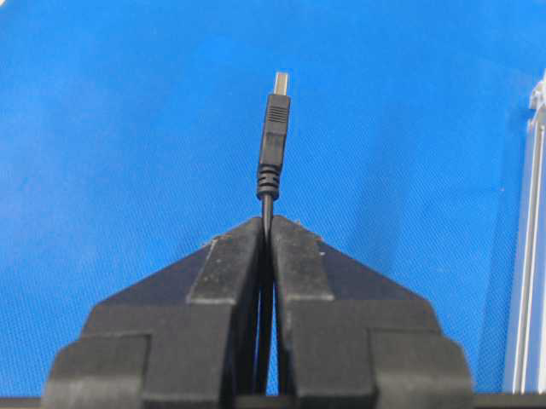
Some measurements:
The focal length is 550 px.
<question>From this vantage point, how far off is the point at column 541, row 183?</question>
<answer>around 25.4 cm</answer>
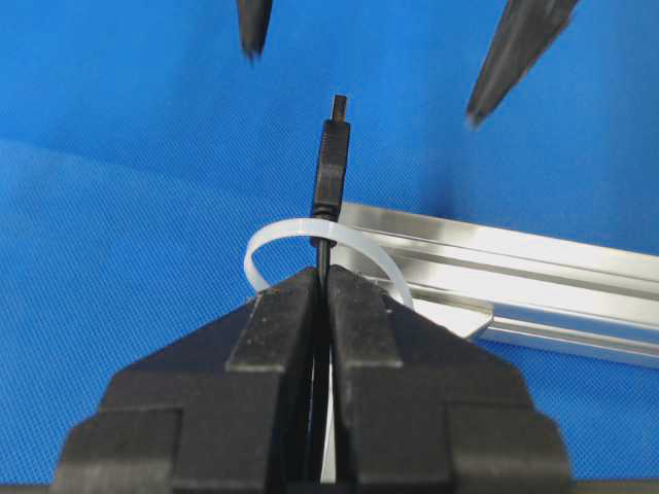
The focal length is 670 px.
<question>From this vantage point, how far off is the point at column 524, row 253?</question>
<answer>around 20.0 cm</answer>
